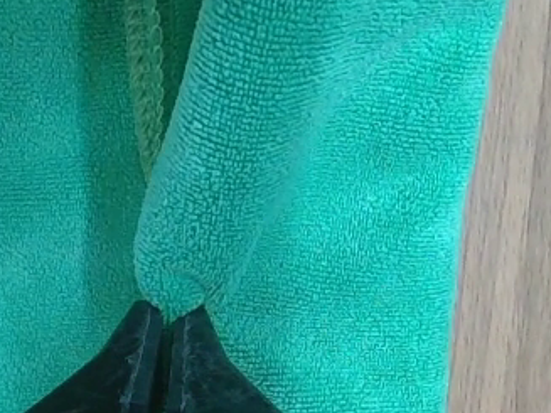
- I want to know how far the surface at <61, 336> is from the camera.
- Roughly 160 millimeters
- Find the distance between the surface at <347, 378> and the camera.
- Roughly 156 millimeters
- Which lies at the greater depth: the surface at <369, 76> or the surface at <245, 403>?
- The surface at <369, 76>
